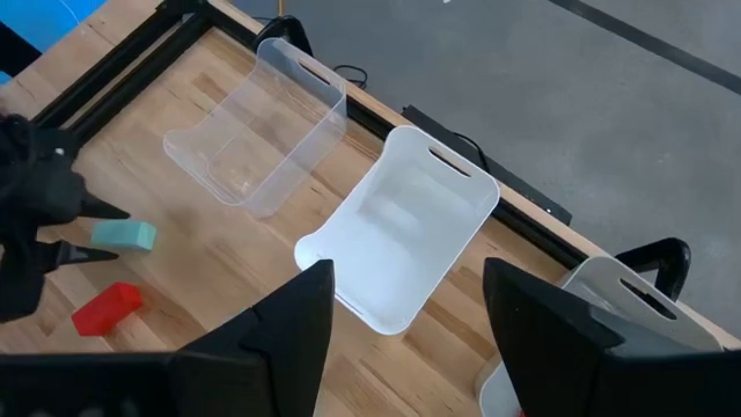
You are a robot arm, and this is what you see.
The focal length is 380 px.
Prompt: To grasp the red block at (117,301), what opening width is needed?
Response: I'd say 3.7 cm.

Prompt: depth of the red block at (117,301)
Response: The camera is 42.8 cm from the red block at (117,301).

